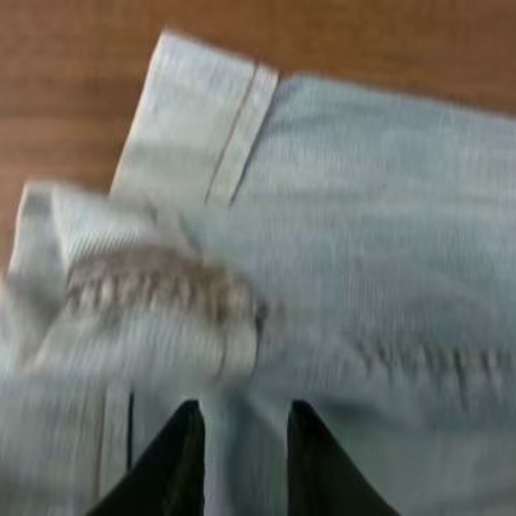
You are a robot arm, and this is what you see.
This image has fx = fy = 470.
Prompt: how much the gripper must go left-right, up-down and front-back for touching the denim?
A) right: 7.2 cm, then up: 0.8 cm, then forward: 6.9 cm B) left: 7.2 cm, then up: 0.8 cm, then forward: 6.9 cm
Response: A

